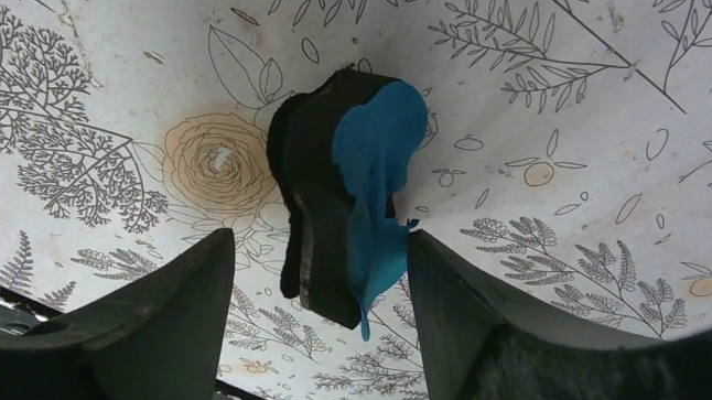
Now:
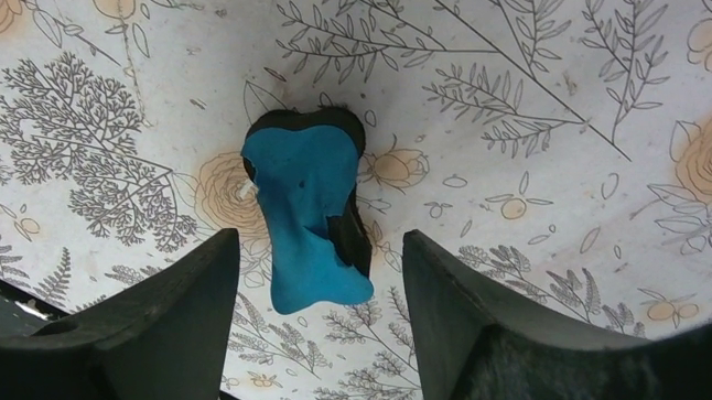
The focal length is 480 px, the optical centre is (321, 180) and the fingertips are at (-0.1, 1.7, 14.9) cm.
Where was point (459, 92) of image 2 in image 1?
[474, 31]
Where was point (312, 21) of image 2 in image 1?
out of view
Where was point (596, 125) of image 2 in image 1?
[645, 69]
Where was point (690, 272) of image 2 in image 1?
out of view
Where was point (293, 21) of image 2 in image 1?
out of view
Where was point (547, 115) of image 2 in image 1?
[584, 58]
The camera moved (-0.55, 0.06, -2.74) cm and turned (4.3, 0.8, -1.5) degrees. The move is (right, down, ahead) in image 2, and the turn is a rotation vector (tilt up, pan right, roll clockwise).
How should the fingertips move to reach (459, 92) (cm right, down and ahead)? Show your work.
Same point in image 1: (474, 31)
Lens distortion: small
With the camera's turn undone = (474, 31) rotated by (-4.3, -0.8, 1.5) degrees = (467, 74)
Shift in y = 74 - 92 = -18 px
Pixels from centre = 74 - 180 = -106 px
Depth = (focal length × move down - pixels from centre × move ahead) / shift = (480 × 0.06 - (-106) × (-2.74)) / (-18) = (28.8 - 290.44) / (-18) = -261.64 / (-18) = 14.5 cm
Right of the camera = (x - centre x) × depth / focal length = (459 - 321) × 14.5 / 480 = 4.2 cm
Down from the camera = (y - centre y) × depth / focal length = (92 - 180) × 14.5 / 480 = -2.7 cm
Offset = (right, down, depth) - fingertips = (4.2, -2.7, 14.5) - (-0.1, 1.7, 14.9) = (4.3, -4.4, -0.4) cm
Would the fingertips close on that exact spot? no
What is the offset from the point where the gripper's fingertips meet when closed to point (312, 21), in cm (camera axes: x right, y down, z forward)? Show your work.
Same point in image 1: out of view, so can't triangulate
Depth by eye ≈ 14.2 cm
Right of the camera = (x - centre x) × depth / focal length = (312 - 321) × 14.2 / 480 = -0.3 cm
Down from the camera = (y - centre y) × depth / focal length = (21 - 180) × 14.2 / 480 = -4.7 cm
Offset = (right, down, depth) - fingertips = (-0.3, -4.7, 14.2) - (-0.1, 1.7, 14.9) = (-0.2, -6.4, -0.7) cm
Would the fingertips close on that exact spot? no
